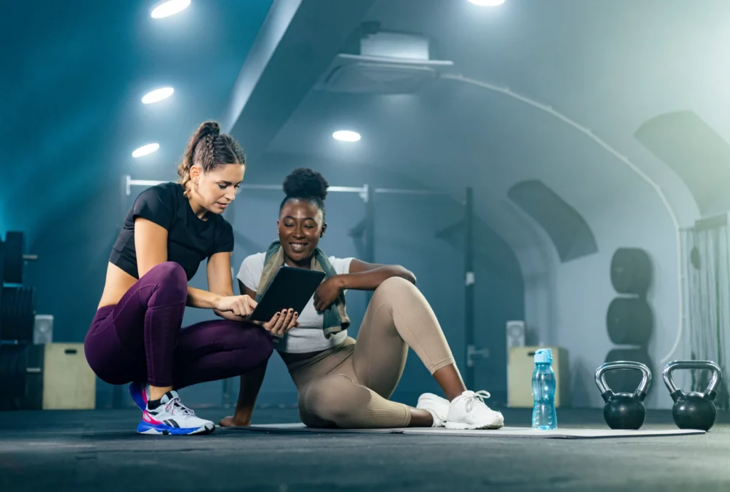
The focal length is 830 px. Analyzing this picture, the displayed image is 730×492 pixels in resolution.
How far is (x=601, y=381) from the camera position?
8.86 feet

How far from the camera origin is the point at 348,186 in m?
7.91

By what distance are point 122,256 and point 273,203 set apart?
536 centimetres

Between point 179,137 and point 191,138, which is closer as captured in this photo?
point 191,138

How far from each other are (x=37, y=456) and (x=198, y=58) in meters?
3.53

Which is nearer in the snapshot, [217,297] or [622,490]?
[622,490]

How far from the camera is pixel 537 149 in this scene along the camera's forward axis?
602 cm

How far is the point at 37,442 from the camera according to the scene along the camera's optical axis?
2.17 meters

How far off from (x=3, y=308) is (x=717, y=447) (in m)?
4.91

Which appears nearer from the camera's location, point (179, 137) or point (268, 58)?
point (268, 58)

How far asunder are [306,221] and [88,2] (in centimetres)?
172

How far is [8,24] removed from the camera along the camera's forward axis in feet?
11.2

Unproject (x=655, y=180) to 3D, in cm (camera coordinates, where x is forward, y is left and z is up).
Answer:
(549, -193, 44)

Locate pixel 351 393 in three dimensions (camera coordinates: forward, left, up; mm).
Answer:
(2457, 39, -439)

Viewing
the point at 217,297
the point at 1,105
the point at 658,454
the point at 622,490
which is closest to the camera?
the point at 622,490

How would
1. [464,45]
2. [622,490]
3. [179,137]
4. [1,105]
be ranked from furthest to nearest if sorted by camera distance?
[179,137] → [464,45] → [1,105] → [622,490]

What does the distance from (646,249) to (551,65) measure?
1684 millimetres

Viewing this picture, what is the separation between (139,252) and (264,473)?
3.47 ft

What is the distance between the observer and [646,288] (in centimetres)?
584

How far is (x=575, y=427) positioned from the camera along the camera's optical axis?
333 cm

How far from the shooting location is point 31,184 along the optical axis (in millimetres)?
5742

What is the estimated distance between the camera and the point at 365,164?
7805 mm

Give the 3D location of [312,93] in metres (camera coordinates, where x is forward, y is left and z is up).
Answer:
(5.92, 0.38, 1.09)
